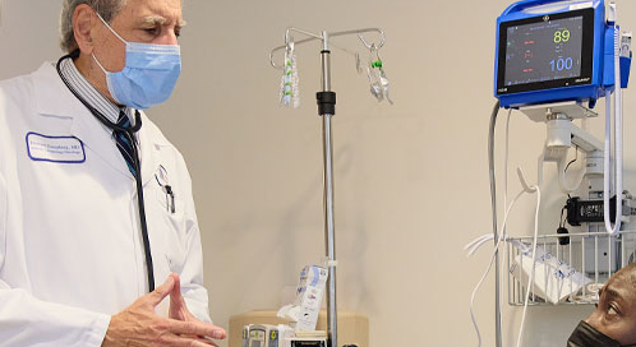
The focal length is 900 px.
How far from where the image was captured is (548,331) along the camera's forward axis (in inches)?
93.9

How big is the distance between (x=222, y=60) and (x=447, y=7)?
86 cm

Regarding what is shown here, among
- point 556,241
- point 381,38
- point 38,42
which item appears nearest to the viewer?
point 556,241

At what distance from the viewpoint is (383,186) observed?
2747mm

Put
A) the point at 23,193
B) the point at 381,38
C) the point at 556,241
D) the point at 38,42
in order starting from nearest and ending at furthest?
the point at 23,193 < the point at 556,241 < the point at 381,38 < the point at 38,42

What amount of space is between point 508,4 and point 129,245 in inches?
57.2

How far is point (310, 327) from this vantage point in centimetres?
247

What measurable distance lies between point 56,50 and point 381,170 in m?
1.59

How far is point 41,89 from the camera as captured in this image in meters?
1.67

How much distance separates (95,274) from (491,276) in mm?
1288

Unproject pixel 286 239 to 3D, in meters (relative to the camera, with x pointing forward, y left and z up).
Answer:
(2.92, 0.10, -0.21)

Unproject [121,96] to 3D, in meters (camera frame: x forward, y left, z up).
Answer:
(1.71, 0.37, 0.15)

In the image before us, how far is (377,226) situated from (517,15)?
0.91 metres

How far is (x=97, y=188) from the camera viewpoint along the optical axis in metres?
1.63

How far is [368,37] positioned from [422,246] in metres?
0.69

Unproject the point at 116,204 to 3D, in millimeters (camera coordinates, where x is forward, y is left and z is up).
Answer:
(1644, 366, -57)

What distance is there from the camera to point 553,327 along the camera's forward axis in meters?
2.38

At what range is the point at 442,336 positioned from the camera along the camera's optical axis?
2.59m

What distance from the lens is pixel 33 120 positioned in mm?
1627

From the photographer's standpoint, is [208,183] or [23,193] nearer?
[23,193]

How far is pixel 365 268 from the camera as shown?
9.03 ft

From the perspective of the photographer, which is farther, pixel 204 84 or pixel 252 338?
pixel 204 84
